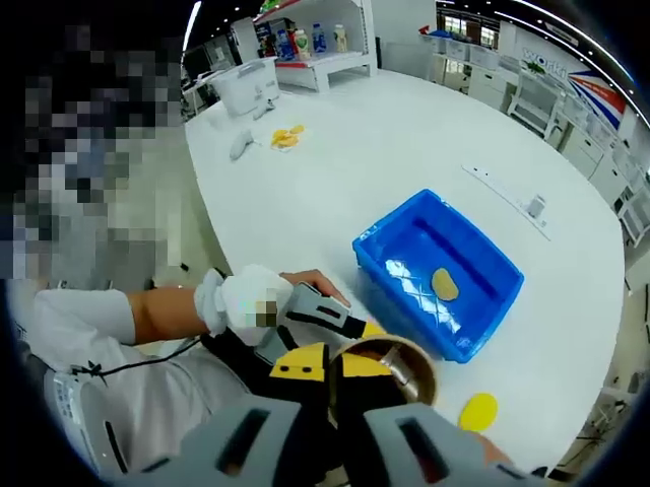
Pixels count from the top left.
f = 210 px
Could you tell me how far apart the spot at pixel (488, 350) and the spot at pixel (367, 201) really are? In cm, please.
approx. 38.2 cm
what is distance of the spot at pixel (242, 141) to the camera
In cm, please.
approx. 64.8 cm
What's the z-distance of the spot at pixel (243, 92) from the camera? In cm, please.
approx. 74.1 cm
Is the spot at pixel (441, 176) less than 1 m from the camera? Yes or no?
yes
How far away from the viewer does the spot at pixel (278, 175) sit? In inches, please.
approx. 21.2 in
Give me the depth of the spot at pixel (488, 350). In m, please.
approx. 0.260 m
